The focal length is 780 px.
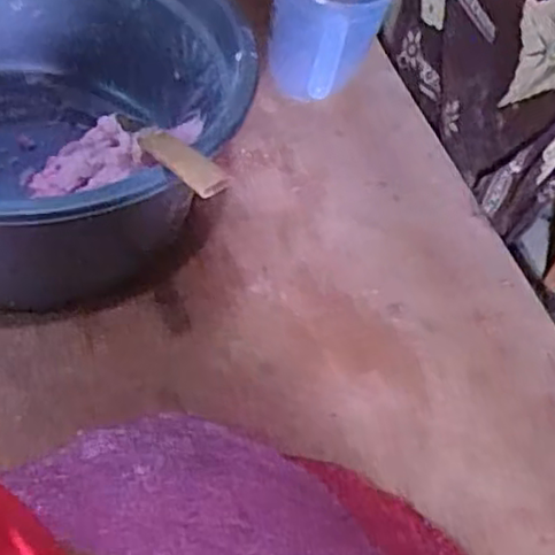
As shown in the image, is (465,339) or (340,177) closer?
(465,339)

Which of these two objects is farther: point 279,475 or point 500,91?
point 500,91

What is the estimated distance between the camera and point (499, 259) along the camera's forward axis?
2.688ft

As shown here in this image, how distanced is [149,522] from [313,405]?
176 mm

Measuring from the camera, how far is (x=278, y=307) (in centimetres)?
72.3

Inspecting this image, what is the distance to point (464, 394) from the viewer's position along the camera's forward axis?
2.270 ft

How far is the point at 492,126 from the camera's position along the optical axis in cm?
84.9

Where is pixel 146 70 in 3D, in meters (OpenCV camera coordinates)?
(-0.137, -0.215, 0.809)

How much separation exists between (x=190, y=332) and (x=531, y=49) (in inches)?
17.16

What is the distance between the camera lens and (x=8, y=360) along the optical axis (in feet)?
2.051

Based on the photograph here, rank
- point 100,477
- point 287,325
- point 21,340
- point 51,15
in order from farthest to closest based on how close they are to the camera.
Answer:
point 51,15, point 287,325, point 21,340, point 100,477

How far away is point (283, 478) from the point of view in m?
0.594

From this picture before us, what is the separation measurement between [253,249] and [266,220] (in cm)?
4.4

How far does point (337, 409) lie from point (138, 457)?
0.177m

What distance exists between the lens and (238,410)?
645 millimetres

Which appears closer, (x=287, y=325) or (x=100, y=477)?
(x=100, y=477)

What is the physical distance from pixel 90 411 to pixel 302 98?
455mm

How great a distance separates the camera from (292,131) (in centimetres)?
89.4

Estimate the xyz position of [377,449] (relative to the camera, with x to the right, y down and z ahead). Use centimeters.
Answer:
(8.0, 14.0, 64.6)

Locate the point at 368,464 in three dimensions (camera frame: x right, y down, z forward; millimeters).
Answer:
(72, 151, 639)

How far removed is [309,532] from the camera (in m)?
0.571

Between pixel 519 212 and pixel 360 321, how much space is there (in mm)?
223

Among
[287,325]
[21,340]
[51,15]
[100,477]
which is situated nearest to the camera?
[100,477]
